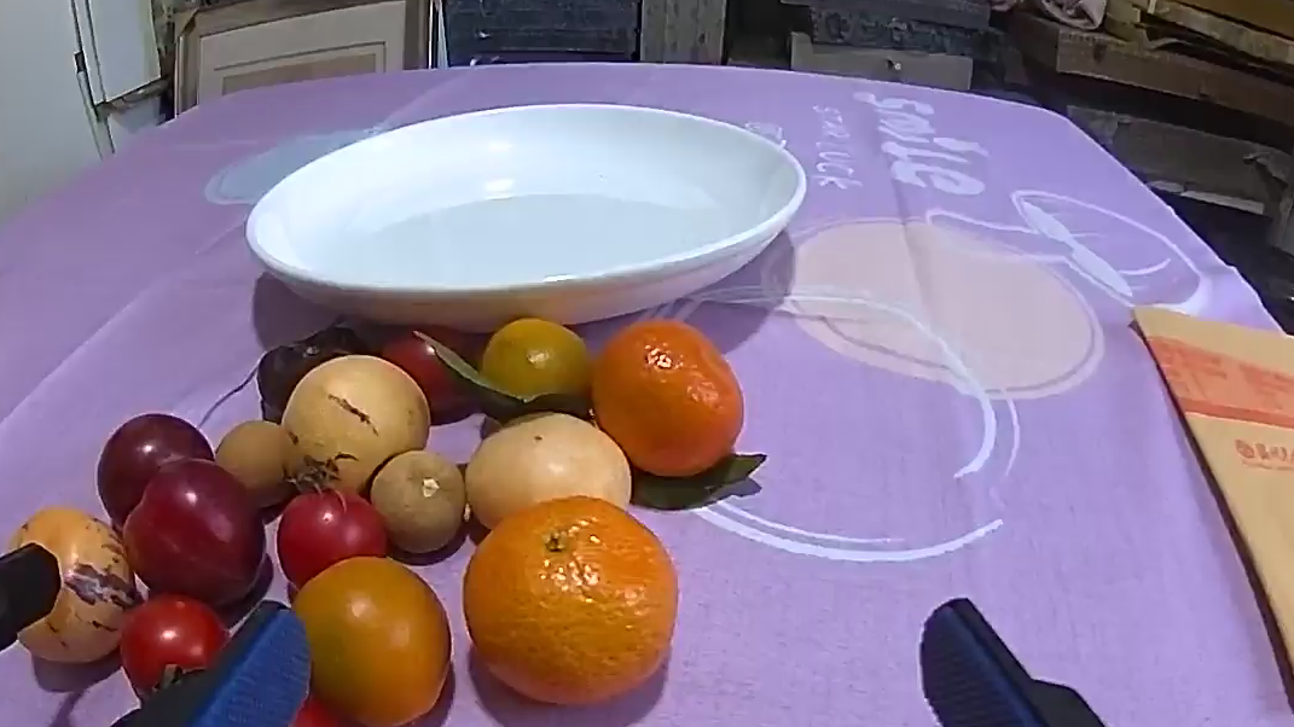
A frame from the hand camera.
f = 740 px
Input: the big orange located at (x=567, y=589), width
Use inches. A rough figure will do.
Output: 2 inches
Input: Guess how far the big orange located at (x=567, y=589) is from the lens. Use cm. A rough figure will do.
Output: 15 centimetres
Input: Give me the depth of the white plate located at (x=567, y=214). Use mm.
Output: 367 millimetres
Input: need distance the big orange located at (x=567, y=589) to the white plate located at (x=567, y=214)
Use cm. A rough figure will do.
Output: 26 centimetres
